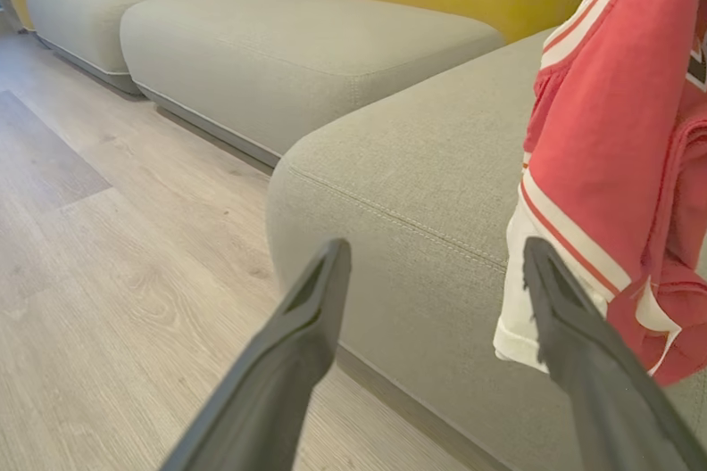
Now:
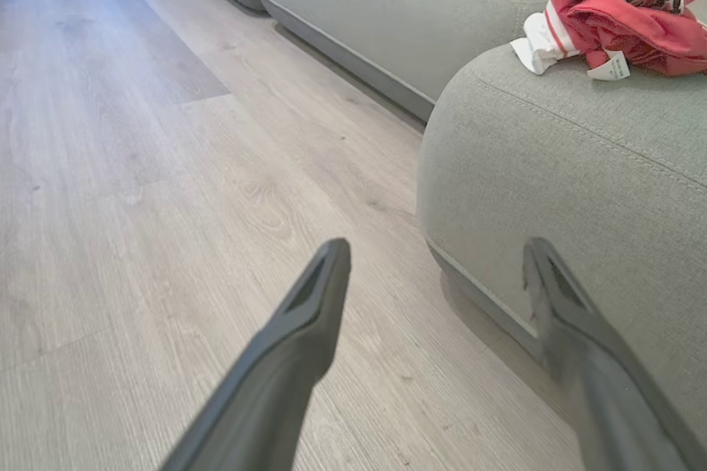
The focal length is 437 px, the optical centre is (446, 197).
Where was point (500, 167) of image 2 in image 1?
[313, 239]
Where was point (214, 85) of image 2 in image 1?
[96, 180]
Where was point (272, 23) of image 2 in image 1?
[153, 106]
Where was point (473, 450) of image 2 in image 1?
out of view
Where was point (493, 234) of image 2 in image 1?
hidden
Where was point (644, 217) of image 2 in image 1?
[406, 268]
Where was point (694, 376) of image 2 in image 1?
[470, 384]
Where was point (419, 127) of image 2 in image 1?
hidden
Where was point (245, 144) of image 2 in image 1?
[129, 237]
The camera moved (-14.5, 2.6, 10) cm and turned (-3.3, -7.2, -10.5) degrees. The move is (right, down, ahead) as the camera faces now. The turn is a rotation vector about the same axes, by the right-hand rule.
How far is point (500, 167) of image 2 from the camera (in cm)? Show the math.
Match in image 1: (313, 239)
Lens distortion: small
Corrected for the turn = (313, 239) rotated by (3.3, 7.2, 10.5) degrees = (368, 194)
Disparity in x = 368 − 500 = -132 px
Pixels from centre = 368 − 446 = -78 px
Depth = (focal length × move right − pixels from centre × move ahead) ÷ disparity = (437 × (-14.5) − (-78) × 10) ÷ (-132) = (-6336.5 − (-780)) ÷ (-132) = -5556.5 ÷ (-132) = 42.1 cm
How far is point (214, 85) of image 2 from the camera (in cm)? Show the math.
Match in image 1: (96, 180)
Lens distortion: too large to triangulate
Depth ≈ 111.9 cm
